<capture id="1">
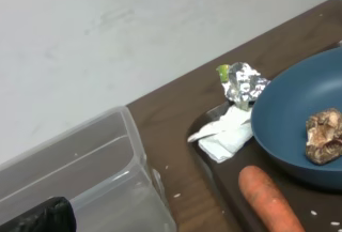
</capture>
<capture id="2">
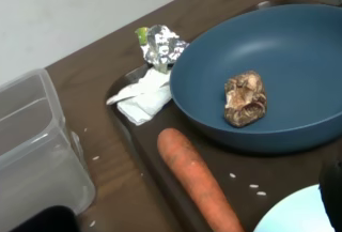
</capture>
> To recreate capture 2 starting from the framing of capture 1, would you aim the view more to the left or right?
Right
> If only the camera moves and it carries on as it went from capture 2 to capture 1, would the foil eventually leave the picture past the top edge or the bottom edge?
The bottom edge
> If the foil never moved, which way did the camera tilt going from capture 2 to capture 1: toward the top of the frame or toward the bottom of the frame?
Toward the top of the frame
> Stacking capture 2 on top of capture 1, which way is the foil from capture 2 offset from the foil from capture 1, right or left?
Left
